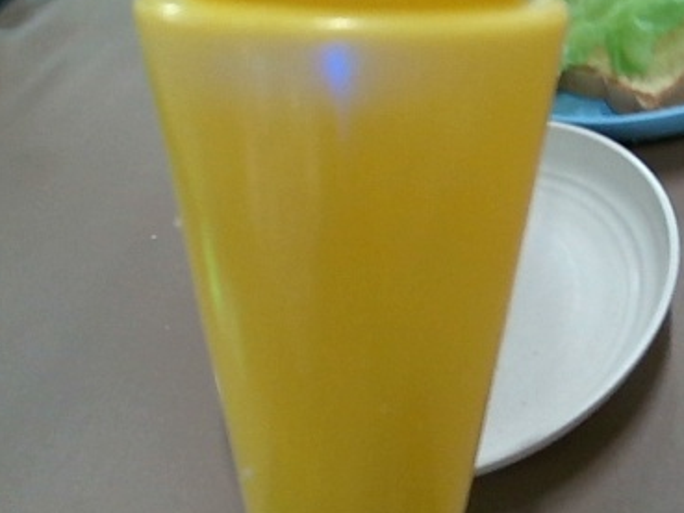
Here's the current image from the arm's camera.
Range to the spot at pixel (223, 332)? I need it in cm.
about 7.2 centimetres
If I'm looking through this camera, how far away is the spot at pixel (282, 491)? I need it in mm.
about 81 millimetres
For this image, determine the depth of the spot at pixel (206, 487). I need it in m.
about 0.295 metres
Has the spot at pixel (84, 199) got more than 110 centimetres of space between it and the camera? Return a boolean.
false
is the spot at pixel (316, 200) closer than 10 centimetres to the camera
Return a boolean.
true
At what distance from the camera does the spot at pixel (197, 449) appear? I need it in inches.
about 12.4 inches
